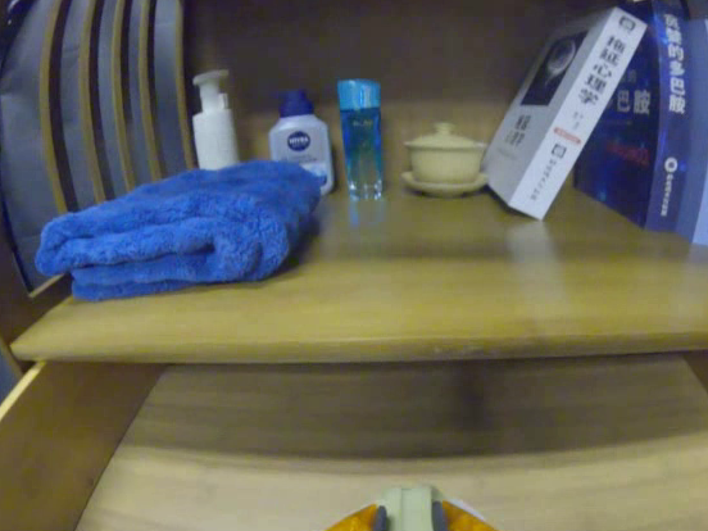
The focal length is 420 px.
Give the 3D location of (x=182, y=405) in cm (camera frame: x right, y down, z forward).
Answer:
(-14.3, 12.2, 30.4)

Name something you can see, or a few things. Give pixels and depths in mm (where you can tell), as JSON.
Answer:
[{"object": "folded blue towel", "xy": [177, 230], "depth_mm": 219}, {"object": "desk", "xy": [427, 311], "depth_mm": 190}, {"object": "open drawer", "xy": [196, 514], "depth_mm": 202}, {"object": "white pump bottle", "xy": [213, 122], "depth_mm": 405}, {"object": "clear blue bottle", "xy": [359, 135]}, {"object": "blue cap", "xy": [296, 103], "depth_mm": 396}]

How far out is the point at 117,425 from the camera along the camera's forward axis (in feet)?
0.884

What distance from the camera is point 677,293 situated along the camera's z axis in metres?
0.191

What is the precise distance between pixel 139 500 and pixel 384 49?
1.745 ft

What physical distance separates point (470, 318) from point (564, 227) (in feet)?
0.578

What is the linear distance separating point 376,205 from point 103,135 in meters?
0.265

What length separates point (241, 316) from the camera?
204 mm

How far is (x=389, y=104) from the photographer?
1.480 ft

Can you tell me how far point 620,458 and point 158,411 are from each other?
1.149ft

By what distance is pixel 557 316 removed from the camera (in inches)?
6.98

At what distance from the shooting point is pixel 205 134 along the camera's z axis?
0.409 m

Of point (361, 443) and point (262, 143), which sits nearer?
point (361, 443)

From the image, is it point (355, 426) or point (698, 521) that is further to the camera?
point (355, 426)

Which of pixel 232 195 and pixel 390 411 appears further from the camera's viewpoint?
pixel 390 411

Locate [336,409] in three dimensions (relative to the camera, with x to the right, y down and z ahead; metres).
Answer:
(-0.014, 0.117, 0.285)

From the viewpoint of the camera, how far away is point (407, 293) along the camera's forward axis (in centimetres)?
21.0

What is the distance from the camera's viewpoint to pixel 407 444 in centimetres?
24.5
